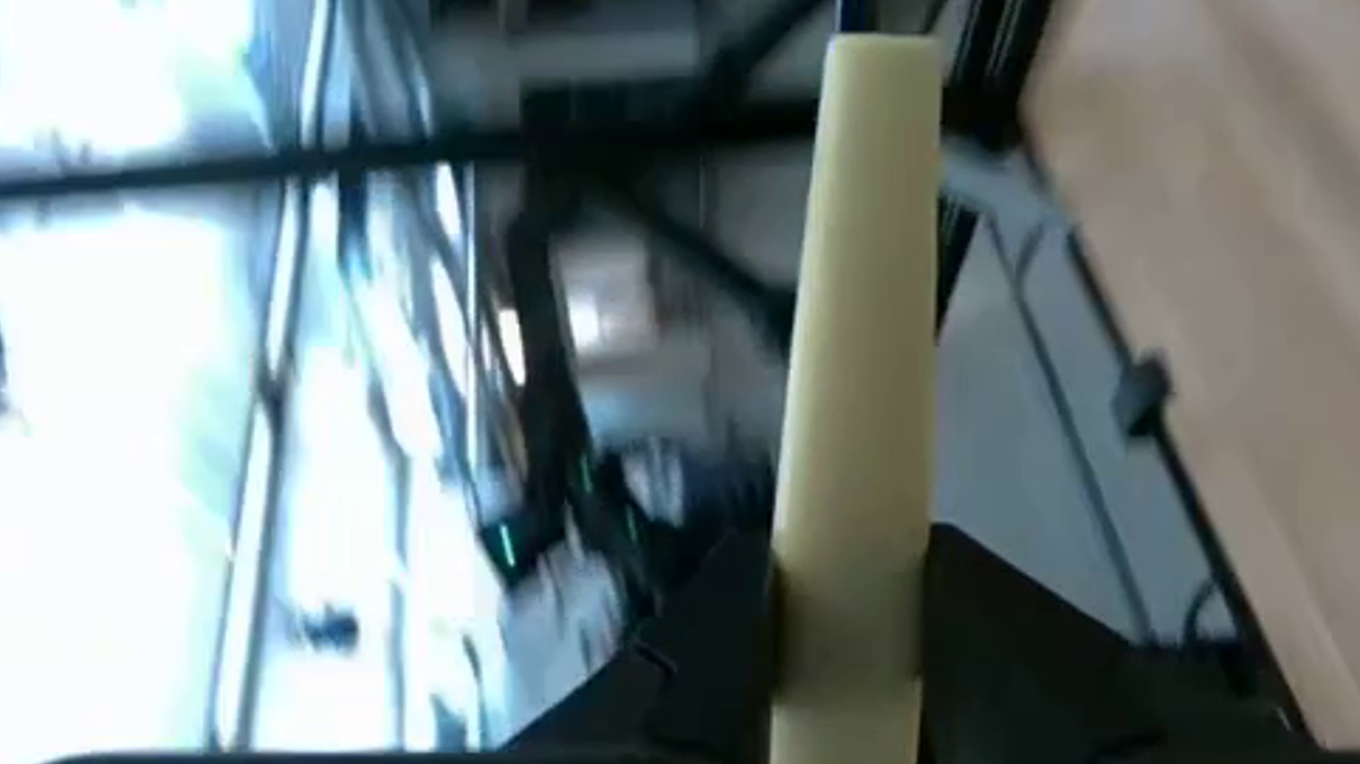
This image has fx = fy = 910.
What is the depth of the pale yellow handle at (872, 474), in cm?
9.6
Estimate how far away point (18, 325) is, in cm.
278.1
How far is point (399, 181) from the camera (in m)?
0.595
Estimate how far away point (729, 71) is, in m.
0.582
